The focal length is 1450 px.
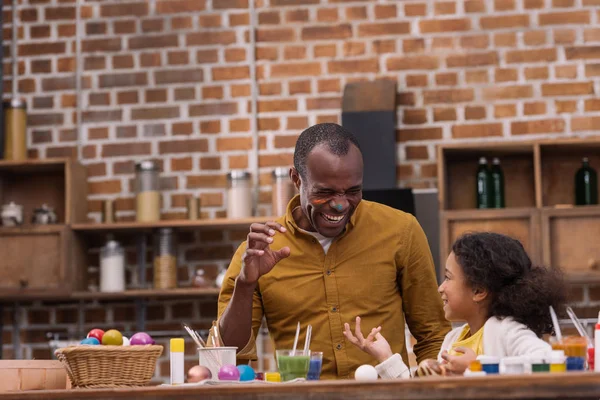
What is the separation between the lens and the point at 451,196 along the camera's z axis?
6.54 meters

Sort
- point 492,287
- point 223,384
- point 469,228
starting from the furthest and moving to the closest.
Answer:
point 469,228 → point 492,287 → point 223,384

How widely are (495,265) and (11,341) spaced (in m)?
3.65

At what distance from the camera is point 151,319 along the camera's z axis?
6.75 m

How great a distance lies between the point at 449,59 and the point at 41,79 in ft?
6.49

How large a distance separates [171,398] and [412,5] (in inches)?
168

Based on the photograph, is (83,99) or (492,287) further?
(83,99)

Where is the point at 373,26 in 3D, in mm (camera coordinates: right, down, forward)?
(341, -804, 6738)

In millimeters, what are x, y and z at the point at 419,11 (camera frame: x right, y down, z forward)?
(551, -870, 6705)

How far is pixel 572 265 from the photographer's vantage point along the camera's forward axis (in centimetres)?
602

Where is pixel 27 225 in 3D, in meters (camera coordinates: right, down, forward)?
(-1.23, 0.11, 6.54)

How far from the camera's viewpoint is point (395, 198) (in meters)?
5.98

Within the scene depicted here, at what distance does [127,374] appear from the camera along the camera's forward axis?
3.14 m

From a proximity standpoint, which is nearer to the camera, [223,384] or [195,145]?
[223,384]

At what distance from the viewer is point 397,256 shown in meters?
3.94

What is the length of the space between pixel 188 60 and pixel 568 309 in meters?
3.87

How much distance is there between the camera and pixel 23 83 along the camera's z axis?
7.05 metres

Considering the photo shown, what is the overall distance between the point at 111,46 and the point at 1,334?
1.47 meters

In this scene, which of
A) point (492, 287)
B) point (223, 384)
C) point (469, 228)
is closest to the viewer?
point (223, 384)

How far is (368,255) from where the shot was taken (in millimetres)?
3929

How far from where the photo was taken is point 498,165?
21.0 feet

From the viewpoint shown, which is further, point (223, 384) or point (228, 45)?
point (228, 45)

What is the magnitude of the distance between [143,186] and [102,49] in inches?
31.9
